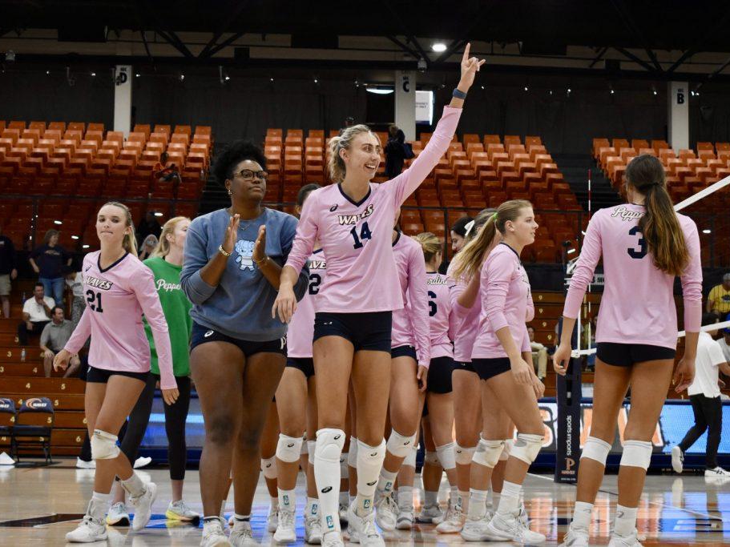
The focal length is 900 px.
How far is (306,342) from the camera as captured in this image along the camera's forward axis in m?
5.17

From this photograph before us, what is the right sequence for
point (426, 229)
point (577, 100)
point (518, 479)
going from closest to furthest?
point (518, 479), point (426, 229), point (577, 100)

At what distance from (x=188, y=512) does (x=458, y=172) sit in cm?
1518

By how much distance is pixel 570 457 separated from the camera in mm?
9586

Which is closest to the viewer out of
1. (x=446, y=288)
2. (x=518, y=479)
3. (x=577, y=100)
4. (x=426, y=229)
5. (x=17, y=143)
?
(x=518, y=479)

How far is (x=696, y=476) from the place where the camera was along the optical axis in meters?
11.0

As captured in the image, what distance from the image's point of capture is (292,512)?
4.87 m

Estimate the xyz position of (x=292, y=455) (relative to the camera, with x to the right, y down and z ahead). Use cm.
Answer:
(-40, 101, 497)

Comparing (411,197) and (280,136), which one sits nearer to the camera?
(411,197)

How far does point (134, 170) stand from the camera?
1951cm

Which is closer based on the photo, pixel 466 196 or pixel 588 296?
pixel 588 296

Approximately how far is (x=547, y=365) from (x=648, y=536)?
32.0ft

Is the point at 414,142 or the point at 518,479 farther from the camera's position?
the point at 414,142

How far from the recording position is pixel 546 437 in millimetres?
11124

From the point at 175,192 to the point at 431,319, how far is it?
1297cm

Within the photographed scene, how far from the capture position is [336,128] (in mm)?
26281

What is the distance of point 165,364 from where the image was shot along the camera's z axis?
493 centimetres

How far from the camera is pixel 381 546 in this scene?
153 inches

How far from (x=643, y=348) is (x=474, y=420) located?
1.73 m

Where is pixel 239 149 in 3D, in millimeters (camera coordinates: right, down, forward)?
(-610, -606, 4384)

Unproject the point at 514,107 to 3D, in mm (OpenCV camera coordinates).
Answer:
(4440, -4941, 26640)

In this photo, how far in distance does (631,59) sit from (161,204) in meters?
12.8

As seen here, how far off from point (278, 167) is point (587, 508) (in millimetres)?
16780
